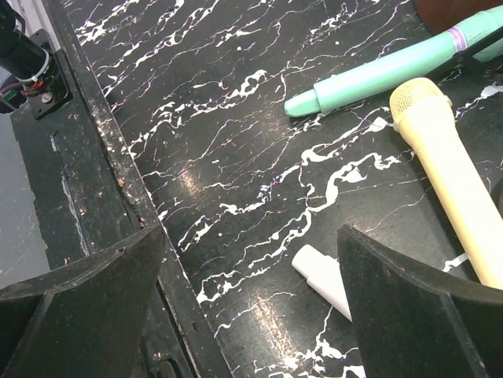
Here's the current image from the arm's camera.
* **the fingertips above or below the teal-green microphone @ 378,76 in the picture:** below
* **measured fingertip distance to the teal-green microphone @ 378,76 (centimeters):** 23.9
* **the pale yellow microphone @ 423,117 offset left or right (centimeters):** right by 14.8
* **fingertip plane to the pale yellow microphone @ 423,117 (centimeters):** 13.7
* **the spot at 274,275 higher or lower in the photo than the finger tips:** lower
